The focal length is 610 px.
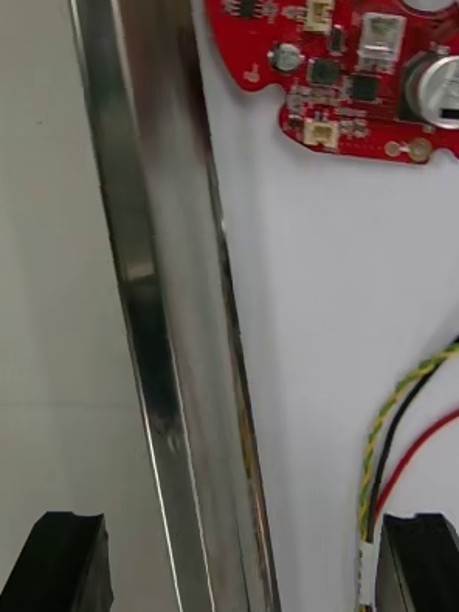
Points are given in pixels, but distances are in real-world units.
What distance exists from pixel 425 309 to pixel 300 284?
0.116ft

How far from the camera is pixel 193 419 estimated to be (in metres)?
0.167

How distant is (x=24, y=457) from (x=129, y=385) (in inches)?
2.02

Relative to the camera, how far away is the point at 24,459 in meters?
0.220

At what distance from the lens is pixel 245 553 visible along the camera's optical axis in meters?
0.198

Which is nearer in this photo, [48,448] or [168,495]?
[168,495]

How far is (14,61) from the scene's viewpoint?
169mm

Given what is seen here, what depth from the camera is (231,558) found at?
191 mm

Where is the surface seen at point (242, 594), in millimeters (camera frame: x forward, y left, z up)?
(199, -4, -88)

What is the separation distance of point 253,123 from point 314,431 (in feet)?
0.306

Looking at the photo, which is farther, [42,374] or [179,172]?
[42,374]

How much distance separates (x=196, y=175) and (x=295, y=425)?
8.2cm

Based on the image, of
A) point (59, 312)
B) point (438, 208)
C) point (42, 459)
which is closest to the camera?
point (438, 208)

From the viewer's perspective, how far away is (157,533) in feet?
0.718

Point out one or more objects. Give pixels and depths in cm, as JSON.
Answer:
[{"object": "metal tray", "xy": [135, 206], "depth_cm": 14.5}]

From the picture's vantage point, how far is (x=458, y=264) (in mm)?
163

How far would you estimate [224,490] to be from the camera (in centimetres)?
18.3

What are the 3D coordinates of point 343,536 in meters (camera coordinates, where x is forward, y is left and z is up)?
(0.201, -0.036, -0.072)
